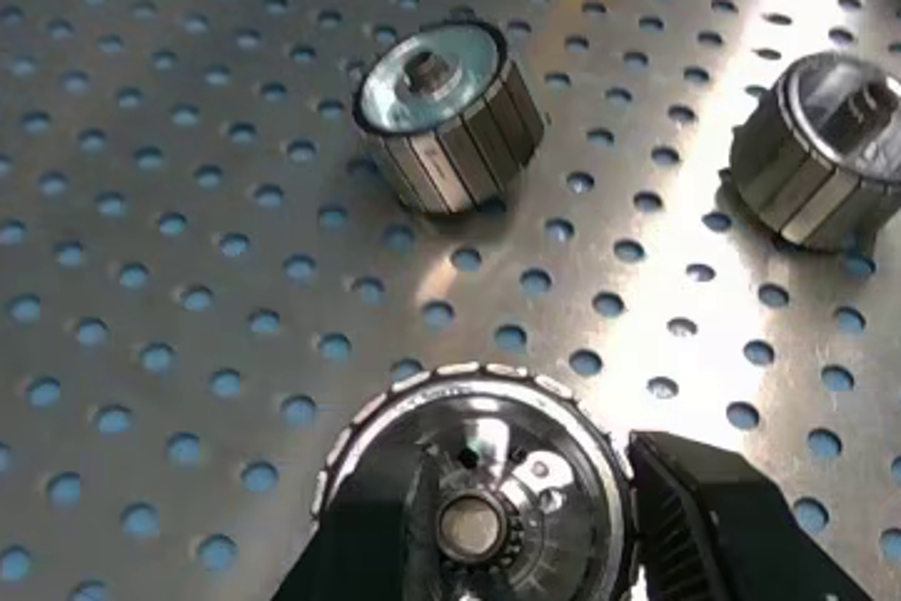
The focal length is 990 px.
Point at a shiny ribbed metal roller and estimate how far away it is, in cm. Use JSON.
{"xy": [448, 118], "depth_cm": 19.9}
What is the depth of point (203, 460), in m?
0.18
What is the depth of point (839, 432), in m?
0.19
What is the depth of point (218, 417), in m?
0.19
